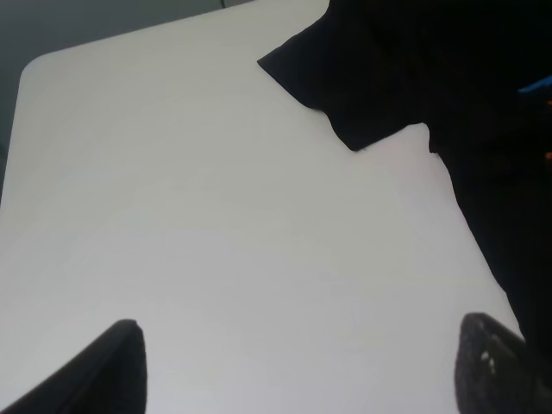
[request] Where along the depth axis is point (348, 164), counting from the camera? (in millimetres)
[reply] 453 mm
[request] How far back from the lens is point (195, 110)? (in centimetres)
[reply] 50.8 cm
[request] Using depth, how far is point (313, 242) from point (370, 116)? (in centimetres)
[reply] 13.7 cm
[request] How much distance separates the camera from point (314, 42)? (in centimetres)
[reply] 53.3 cm
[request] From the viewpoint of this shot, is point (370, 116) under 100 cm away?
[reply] Yes
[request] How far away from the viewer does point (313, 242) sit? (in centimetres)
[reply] 41.6 cm
